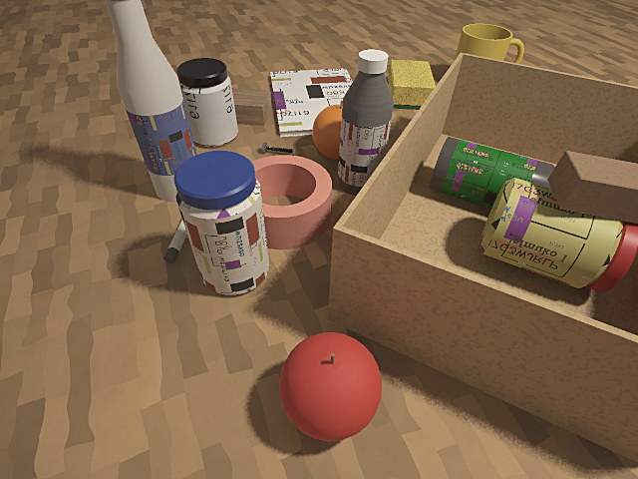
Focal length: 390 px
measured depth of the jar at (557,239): 34.5 cm
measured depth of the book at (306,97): 65.4 cm
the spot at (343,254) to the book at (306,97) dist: 44.4 cm
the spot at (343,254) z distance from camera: 29.1 cm
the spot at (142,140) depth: 41.8 cm
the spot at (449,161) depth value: 44.6 cm
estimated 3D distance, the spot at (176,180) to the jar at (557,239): 33.1 cm
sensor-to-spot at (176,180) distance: 30.2 cm
